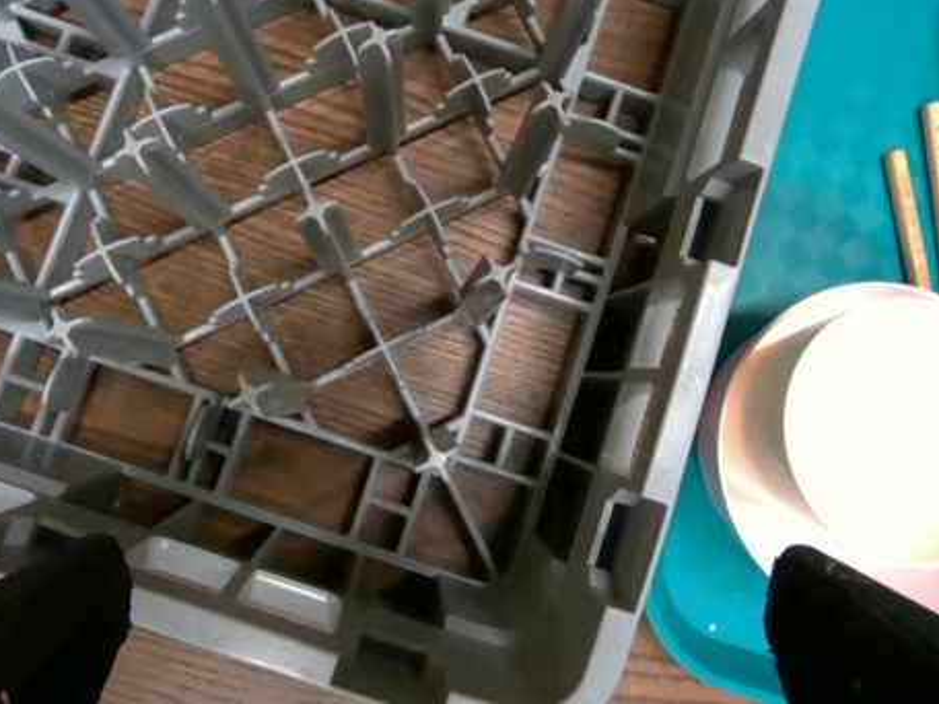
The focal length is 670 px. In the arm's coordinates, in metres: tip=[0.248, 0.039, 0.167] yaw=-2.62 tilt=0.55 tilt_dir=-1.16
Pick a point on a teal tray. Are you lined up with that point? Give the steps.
Teal tray: pixel (890, 38)
Going straight down, the gripper lands at: (417, 462)
Error right in the picture ≈ 0.205 m
Error up in the picture ≈ 0.183 m
Picture right, in the arm's axes = (cos(yaw), sin(yaw)) = (cos(-2.62), sin(-2.62)) = (-0.867, -0.498)
Picture up, in the arm's axes = (-sin(yaw), cos(yaw)) = (0.498, -0.867)
Move = error right × picture right + error up × picture up = 0.205 × (-0.867, -0.498) + 0.183 × (0.498, -0.867) = (-0.087, -0.261) m
New position = tip + move = (0.248, 0.039) + (-0.087, -0.261) = (0.161, -0.222) m
Length of the move = √((-0.087)² + (-0.261)²) = 0.275 m
Lined up (within 0.02 m)? 0.275 ≥ 0.02, so no
